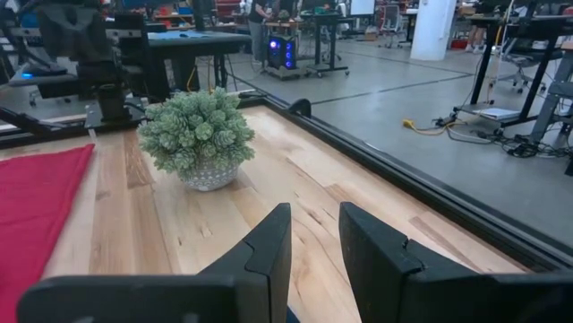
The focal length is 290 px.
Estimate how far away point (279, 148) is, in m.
0.559
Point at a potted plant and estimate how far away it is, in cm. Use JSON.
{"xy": [195, 134], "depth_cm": 35.4}
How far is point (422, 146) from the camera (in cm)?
246.4
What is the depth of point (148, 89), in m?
1.027
